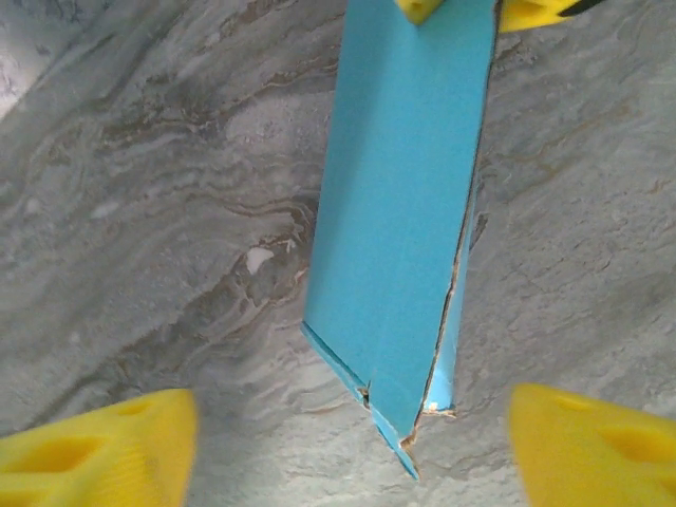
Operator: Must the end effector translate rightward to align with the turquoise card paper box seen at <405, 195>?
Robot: Yes
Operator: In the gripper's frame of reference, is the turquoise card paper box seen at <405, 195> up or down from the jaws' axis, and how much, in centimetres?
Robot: up by 2.8
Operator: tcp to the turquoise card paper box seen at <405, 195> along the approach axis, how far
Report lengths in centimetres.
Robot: 6.9
